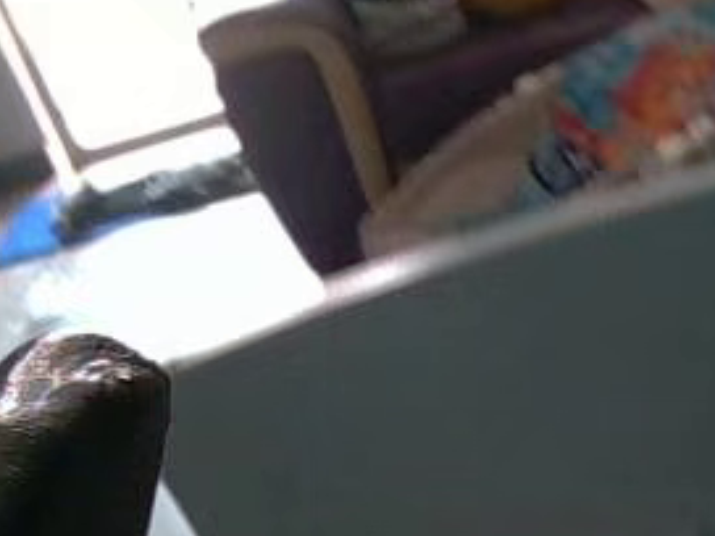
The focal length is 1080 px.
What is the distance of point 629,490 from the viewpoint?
536 mm

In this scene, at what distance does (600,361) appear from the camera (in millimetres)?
519

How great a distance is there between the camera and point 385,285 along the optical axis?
0.515 meters

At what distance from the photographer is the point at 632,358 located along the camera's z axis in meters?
0.520

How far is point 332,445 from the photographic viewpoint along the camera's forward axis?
1.711 ft

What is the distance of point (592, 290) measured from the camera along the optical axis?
1.684ft

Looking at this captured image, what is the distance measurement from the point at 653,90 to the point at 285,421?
1171 millimetres

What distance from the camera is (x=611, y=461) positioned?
53.1 centimetres

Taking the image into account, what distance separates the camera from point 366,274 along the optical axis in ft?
1.739

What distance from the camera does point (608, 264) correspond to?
0.512m

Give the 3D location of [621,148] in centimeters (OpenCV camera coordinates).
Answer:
(37.4, -17.0, 153.5)

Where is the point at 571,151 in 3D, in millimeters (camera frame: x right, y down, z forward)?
(312, -171, 1585)

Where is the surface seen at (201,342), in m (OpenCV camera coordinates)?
(-0.074, 0.036, 0.525)
